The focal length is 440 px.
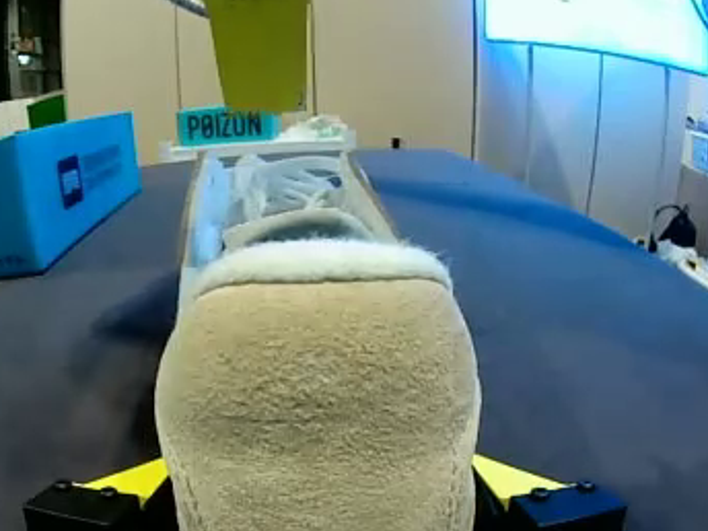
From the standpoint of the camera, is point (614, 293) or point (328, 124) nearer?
point (614, 293)

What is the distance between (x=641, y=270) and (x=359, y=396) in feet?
1.345

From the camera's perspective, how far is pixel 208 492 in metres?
0.062

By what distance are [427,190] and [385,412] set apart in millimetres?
584

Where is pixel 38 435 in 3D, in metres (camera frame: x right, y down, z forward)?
(-0.156, 0.082, 0.162)

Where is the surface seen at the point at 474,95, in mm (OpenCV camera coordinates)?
(613, -861, 2028)

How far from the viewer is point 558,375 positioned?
0.219m

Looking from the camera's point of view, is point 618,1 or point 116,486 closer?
point 116,486

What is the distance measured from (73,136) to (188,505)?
50.0 centimetres

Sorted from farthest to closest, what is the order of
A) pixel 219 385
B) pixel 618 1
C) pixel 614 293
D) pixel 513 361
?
pixel 618 1 → pixel 614 293 → pixel 513 361 → pixel 219 385

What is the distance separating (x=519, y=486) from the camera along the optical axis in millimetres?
82

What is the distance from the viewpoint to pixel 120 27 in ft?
6.650

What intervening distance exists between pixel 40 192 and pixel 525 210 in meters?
0.566

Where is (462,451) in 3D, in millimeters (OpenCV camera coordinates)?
(19, 32, 69)

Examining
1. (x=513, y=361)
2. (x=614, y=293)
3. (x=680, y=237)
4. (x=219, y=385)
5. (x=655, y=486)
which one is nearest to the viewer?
(x=219, y=385)

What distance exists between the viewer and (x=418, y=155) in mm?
926

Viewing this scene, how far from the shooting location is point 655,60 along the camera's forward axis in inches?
53.77

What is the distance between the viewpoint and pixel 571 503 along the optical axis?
67 mm

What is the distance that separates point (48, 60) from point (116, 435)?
7.237 metres

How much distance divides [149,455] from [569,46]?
6.627 ft

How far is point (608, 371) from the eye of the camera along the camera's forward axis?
0.722 ft

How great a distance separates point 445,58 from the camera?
1.968 m
